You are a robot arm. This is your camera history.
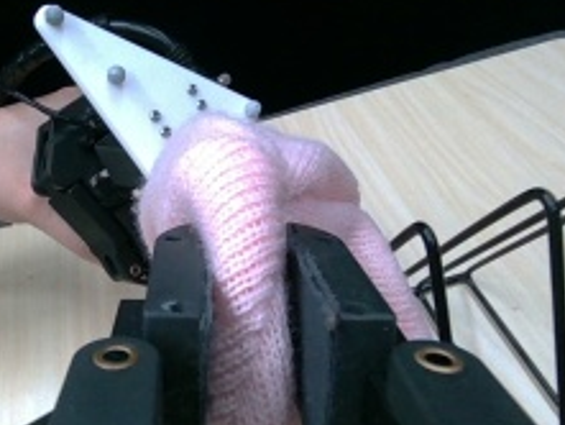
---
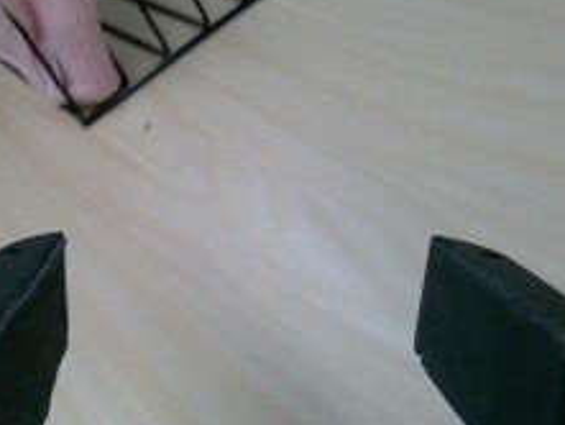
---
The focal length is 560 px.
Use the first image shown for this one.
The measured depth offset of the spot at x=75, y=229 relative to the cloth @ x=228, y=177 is 5.5 inches.
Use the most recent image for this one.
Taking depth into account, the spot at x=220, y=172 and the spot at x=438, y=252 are 6.5 inches apart.
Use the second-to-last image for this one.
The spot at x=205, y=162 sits 4.4 inches from the camera.
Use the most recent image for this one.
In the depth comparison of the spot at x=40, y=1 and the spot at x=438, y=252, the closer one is the spot at x=438, y=252.
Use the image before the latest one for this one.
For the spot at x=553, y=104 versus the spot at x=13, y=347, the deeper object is the spot at x=553, y=104.
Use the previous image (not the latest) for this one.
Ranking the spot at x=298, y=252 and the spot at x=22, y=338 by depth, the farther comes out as the spot at x=22, y=338.
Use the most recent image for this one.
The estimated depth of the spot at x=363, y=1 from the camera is 12.7 inches.
